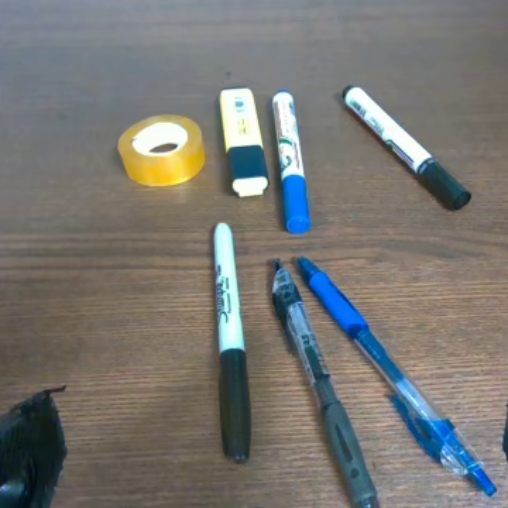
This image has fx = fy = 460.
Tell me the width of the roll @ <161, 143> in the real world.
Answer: 0.053 m.
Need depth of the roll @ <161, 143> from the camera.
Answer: 0.308 m.
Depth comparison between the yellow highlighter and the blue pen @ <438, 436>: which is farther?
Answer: The yellow highlighter.
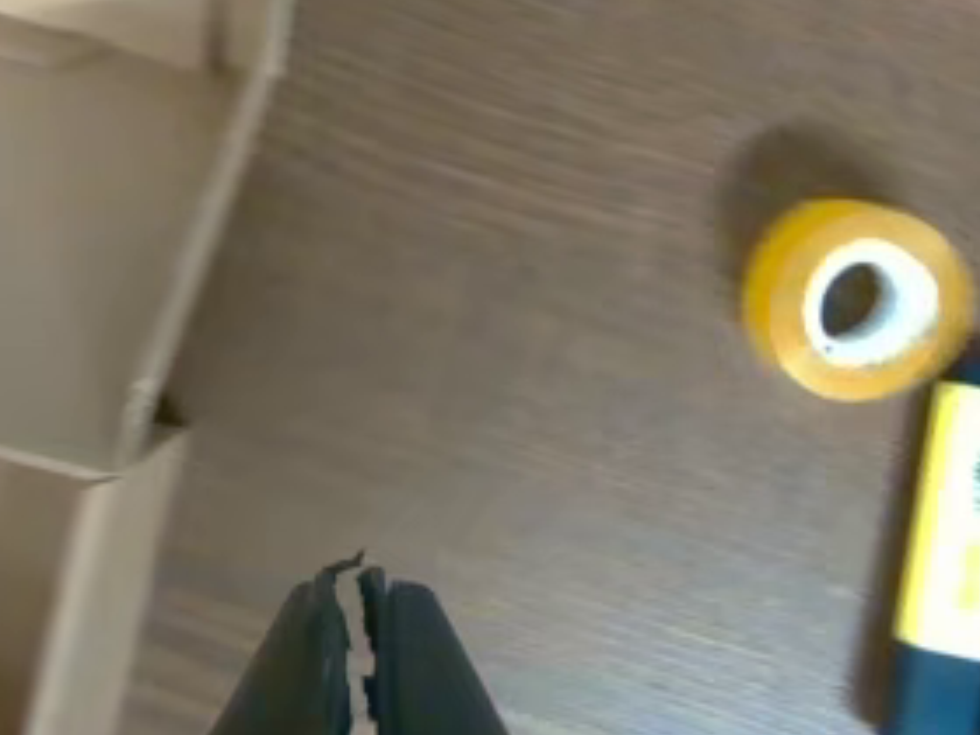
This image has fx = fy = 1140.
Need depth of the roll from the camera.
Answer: 0.320 m.
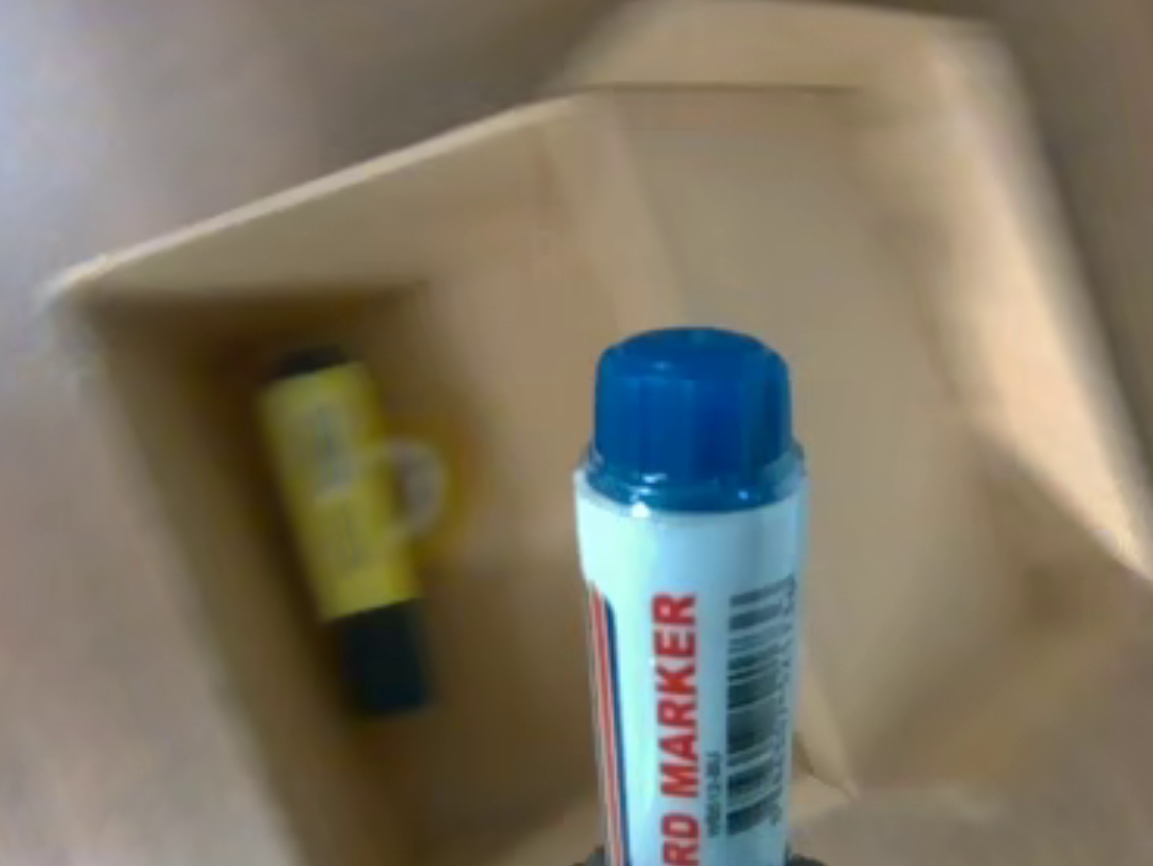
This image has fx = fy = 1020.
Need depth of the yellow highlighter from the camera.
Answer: 0.304 m.
